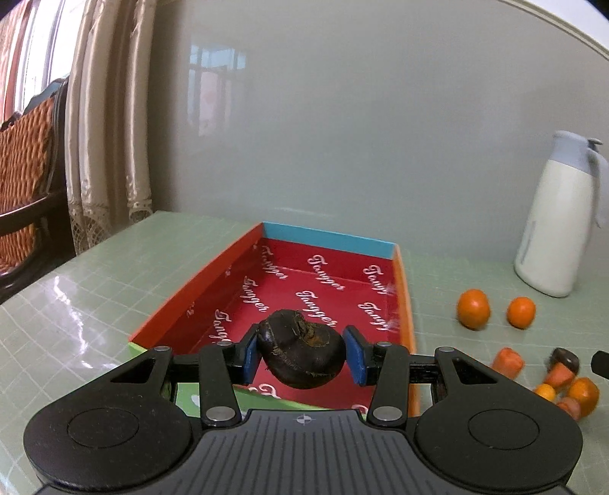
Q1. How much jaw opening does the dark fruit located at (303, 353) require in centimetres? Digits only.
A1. 4.1

